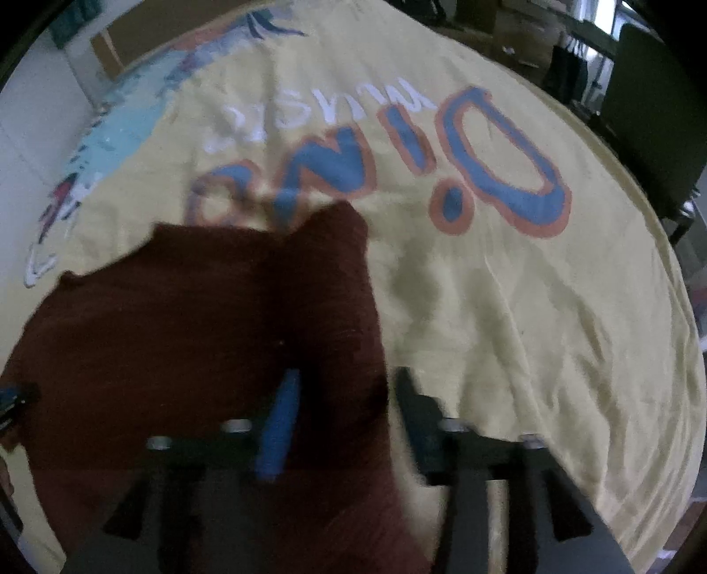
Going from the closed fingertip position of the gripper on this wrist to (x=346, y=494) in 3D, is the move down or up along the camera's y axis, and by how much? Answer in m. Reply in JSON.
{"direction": "down", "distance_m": 0.049}

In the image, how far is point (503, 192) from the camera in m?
0.18

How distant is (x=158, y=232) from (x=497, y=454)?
0.24m

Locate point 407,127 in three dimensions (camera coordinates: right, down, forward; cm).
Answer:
(5.6, -16.7, 21.9)

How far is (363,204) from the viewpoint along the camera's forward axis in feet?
0.60

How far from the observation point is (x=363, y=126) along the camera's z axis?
22.5 centimetres

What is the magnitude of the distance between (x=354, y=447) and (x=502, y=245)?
151 millimetres

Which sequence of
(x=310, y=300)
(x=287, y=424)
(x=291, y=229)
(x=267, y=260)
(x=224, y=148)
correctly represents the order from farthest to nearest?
1. (x=224, y=148)
2. (x=291, y=229)
3. (x=267, y=260)
4. (x=310, y=300)
5. (x=287, y=424)

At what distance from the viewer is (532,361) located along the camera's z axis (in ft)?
0.43

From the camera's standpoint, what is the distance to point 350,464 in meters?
0.10

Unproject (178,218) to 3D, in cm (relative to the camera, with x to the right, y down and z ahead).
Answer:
(-15.2, -7.5, 20.2)

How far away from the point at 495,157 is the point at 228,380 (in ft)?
0.88

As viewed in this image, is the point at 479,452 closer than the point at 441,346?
Yes

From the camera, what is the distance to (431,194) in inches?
6.96

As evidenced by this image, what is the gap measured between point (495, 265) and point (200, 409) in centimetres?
19.4

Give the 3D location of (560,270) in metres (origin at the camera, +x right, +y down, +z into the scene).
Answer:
(0.150, -0.023, 0.150)

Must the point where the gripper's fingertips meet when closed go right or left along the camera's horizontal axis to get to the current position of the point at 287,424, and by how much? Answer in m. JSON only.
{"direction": "left", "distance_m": 0.023}

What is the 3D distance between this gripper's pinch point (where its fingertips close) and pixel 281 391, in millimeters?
39

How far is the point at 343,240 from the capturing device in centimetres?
13.1

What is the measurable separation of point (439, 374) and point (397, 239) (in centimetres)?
8.6

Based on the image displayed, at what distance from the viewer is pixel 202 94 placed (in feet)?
1.08

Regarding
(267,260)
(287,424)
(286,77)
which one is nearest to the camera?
(287,424)

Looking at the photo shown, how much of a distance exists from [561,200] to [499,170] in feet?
0.21

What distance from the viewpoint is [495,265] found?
156 mm

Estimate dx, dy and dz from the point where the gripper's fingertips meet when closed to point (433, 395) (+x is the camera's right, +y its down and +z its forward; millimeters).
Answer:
(44, 13, 5)

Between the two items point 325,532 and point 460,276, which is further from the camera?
point 460,276

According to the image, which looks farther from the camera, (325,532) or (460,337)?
(460,337)
